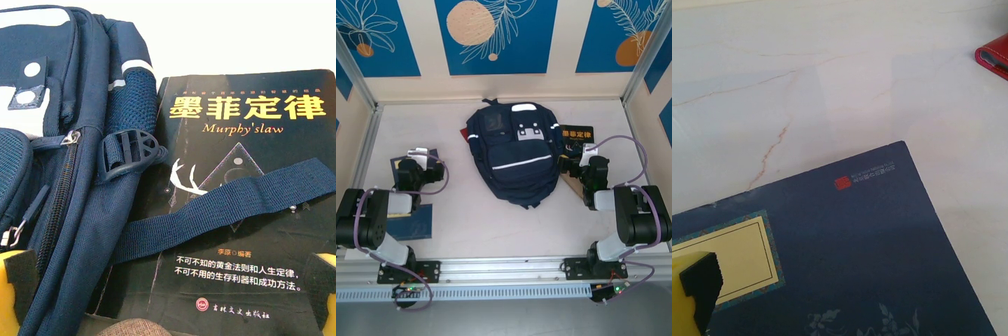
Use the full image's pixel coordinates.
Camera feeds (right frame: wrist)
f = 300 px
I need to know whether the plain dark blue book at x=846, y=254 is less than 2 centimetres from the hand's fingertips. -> Nope.
